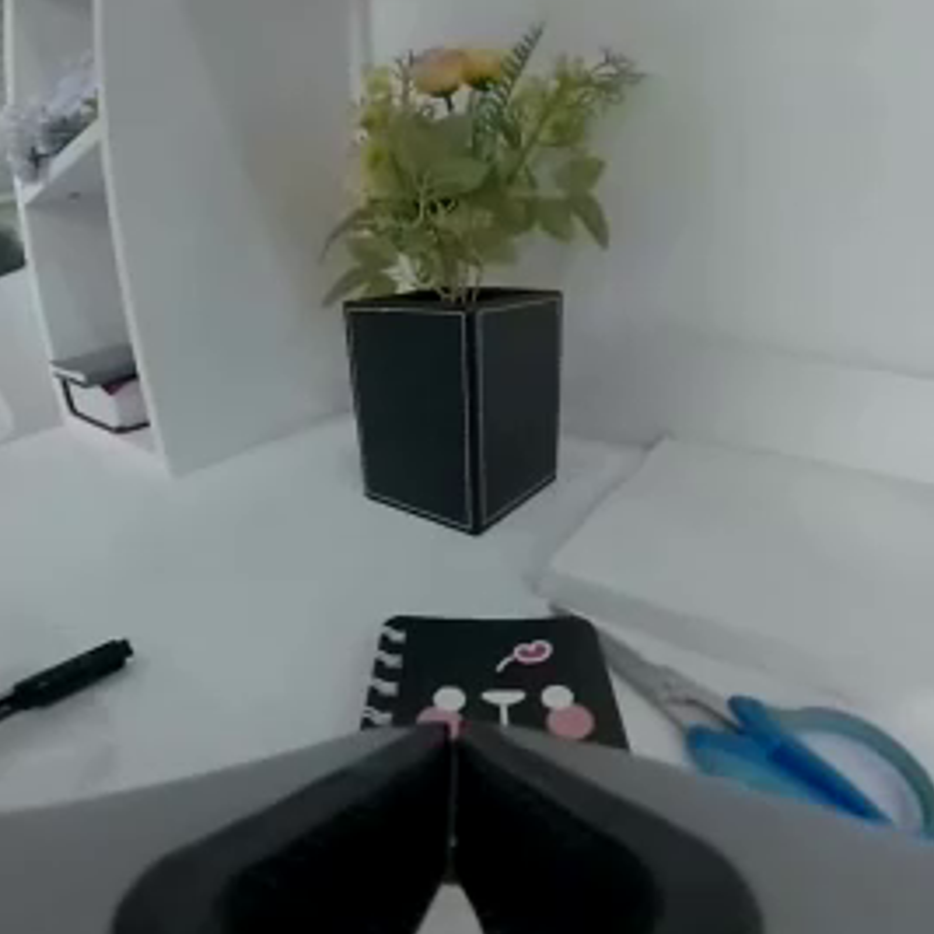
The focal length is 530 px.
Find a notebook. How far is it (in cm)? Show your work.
Position in the image: (498, 683)
Edges: (371, 665), (609, 681)
Apparent size = sqrt((609 - 371)**2 + (681 - 665)**2) = 239 px
Actual size ~ 8.1 cm
Distance = focal length * actual size / apparent size = 530 * 8.1 / 239 = 18.0 cm
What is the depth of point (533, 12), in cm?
32.3
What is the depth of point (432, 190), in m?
0.319
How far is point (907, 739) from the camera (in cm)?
13.2
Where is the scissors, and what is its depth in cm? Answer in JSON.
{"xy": [820, 760], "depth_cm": 12.5}
